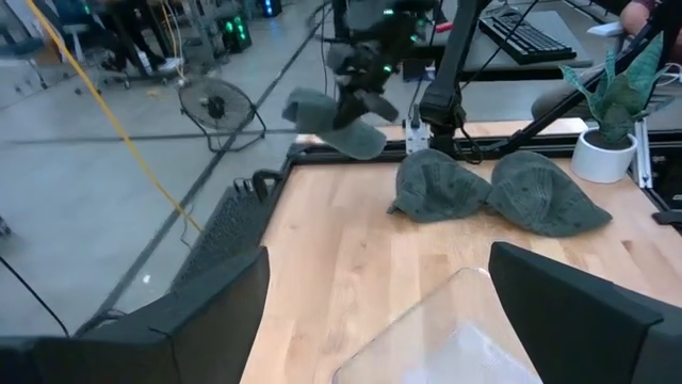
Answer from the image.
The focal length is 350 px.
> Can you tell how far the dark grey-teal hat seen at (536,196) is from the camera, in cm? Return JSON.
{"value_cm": 61.2}
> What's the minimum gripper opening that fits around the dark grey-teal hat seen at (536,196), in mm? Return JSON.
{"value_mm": 195}
